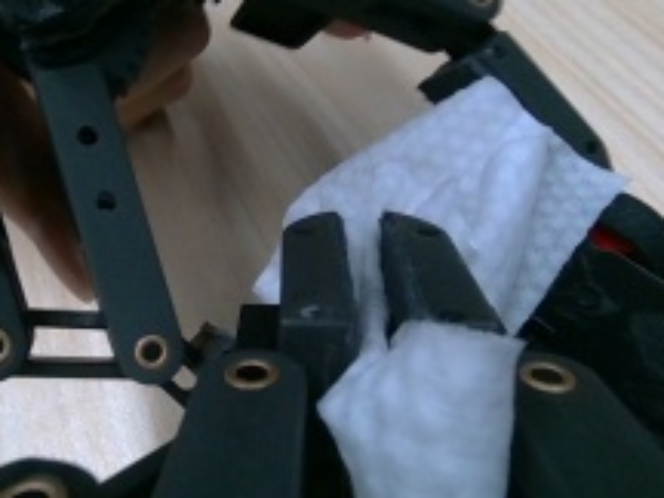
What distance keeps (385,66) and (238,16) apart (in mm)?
63

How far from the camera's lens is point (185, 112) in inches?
7.67

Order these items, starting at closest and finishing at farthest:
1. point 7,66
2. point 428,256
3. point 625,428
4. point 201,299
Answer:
1. point 625,428
2. point 428,256
3. point 7,66
4. point 201,299

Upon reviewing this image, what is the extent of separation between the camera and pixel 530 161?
0.10 m

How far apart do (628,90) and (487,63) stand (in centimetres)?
8.1

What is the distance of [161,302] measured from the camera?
100 mm

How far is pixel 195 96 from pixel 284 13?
65 mm

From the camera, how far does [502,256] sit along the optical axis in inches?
3.69

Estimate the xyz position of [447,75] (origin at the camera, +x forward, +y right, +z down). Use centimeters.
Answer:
(13.3, 2.3, -3.5)

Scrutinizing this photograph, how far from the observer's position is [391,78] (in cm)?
19.7

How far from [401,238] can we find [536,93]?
0.197 feet

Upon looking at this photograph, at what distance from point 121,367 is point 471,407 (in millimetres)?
58

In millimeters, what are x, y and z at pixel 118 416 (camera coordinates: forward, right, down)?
(145, -47, 36)

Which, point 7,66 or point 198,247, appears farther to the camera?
point 198,247

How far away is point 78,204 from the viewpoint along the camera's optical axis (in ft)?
0.32

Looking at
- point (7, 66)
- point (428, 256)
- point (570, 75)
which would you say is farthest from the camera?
point (570, 75)

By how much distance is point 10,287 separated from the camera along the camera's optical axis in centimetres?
9.4

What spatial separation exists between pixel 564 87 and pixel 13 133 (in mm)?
146

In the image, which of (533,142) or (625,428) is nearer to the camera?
(625,428)

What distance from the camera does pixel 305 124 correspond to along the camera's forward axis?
0.19 m

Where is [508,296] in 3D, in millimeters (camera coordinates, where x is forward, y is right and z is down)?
(96, 25, 7)

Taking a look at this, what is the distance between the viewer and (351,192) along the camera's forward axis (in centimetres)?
10.4

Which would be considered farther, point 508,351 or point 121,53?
point 121,53
